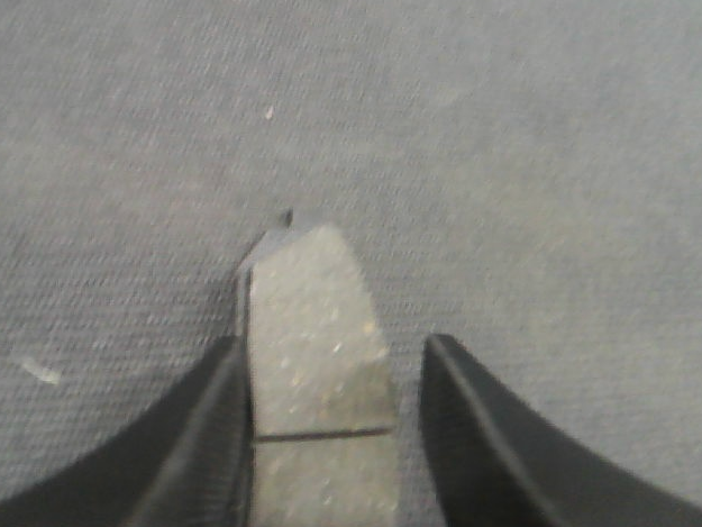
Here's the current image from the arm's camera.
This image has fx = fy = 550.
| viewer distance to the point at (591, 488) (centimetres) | 6.8 |
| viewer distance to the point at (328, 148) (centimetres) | 16.1 |
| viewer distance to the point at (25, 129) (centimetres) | 13.8 |
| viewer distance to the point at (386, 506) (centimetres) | 12.6 |
